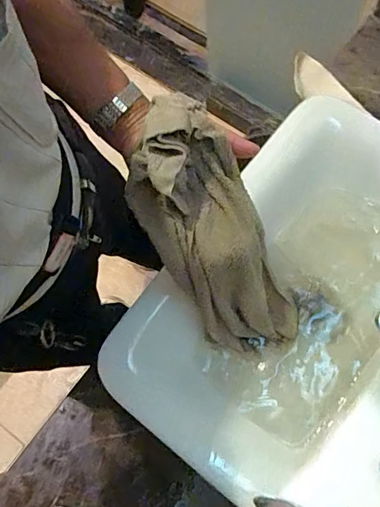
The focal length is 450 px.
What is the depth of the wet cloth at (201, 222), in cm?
52.5
